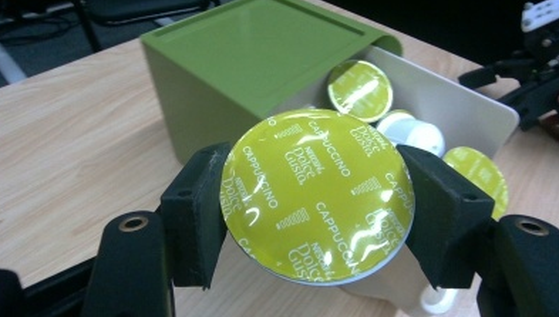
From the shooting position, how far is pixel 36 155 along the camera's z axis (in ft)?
1.002

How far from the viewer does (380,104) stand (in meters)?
0.241

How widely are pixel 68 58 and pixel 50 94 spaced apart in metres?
1.399

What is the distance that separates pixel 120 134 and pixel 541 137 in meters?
0.476

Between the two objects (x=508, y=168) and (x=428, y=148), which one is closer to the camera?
(x=428, y=148)

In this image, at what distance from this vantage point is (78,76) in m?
0.393

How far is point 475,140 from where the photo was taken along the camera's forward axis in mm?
225

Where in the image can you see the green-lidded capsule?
[317,195]

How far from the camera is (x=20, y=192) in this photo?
0.276 meters

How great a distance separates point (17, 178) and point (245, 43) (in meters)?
0.249

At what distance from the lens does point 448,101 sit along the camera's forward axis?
225mm

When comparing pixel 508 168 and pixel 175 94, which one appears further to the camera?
pixel 508 168

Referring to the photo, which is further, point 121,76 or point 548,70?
point 121,76

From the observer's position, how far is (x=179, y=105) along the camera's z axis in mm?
230

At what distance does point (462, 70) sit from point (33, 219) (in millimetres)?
538

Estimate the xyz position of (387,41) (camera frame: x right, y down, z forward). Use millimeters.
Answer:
(83, -89, 235)

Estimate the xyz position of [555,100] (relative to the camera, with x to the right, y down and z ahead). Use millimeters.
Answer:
(265, -56, 290)

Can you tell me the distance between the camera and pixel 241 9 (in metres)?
0.260
